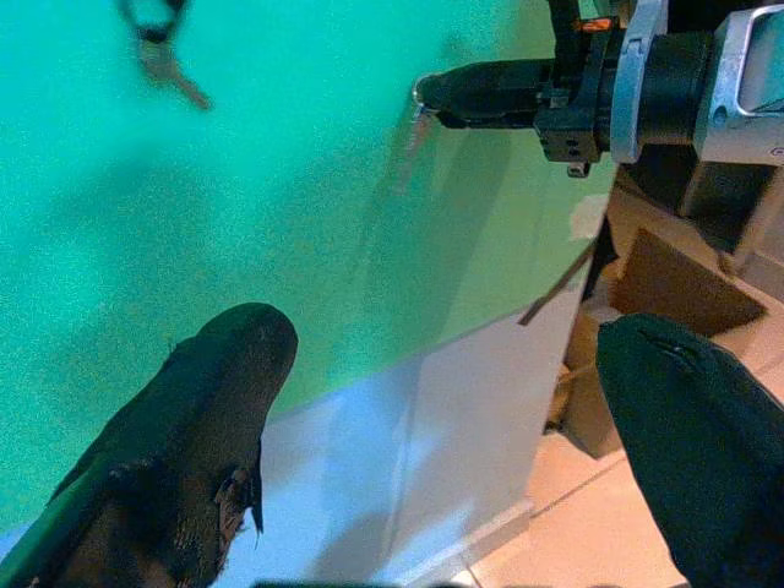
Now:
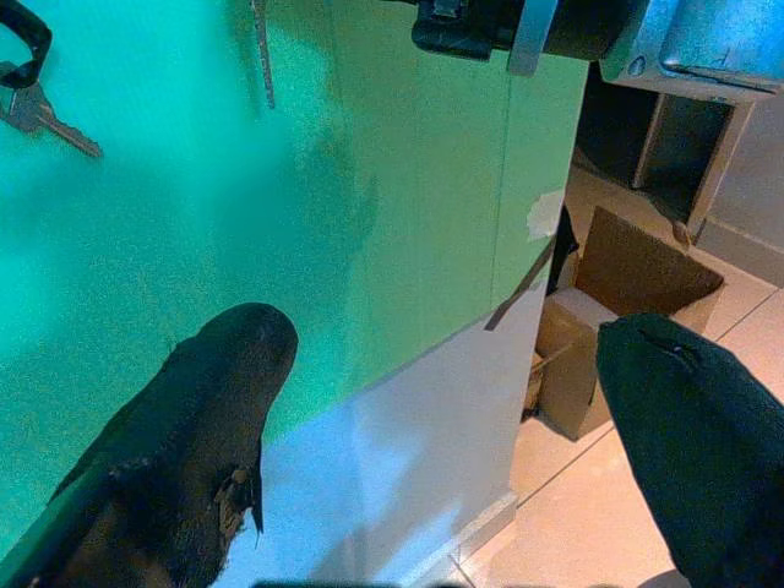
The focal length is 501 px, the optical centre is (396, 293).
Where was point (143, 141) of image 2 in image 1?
[240, 100]
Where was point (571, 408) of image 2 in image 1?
[595, 424]
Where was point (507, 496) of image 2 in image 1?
[523, 504]
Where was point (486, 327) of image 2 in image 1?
[519, 322]
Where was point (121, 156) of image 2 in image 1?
[220, 111]
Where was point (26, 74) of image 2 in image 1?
[161, 31]
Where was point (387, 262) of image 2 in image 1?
[433, 241]
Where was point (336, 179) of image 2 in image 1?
[396, 155]
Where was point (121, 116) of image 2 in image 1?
[226, 76]
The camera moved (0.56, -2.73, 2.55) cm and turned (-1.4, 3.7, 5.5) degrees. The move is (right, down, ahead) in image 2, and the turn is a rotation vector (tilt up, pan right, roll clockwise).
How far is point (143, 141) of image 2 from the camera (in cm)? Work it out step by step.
Match in image 1: (240, 100)
Lens distortion: small
With the camera's turn undone = (240, 100) rotated by (1.4, -3.7, -5.5) degrees = (183, 99)
Shift in y = 99 - 141 = -42 px
Pixels from centre = 99 - 293 = -194 px
Depth = (focal length * move down - pixels from centre * move ahead) / shift = (501 * (-2.73) - (-194) * 2.55) / (-42) = (-1367.73 - (-494.7)) / (-42) = -873.03 / (-42) = 20.8 cm
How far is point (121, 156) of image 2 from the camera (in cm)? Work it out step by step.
Match in image 1: (220, 111)
Lens distortion: small
With the camera's turn undone = (220, 111) rotated by (1.4, -3.7, -5.5) degrees = (163, 112)
Shift in y = 112 - 156 = -44 px
Pixels from centre = 112 - 293 = -181 px
Depth = (focal length * move down - pixels from centre * move ahead) / shift = (501 * (-2.73) - (-181) * 2.55) / (-44) = (-1367.73 - (-461.55)) / (-44) = -906.18 / (-44) = 20.6 cm
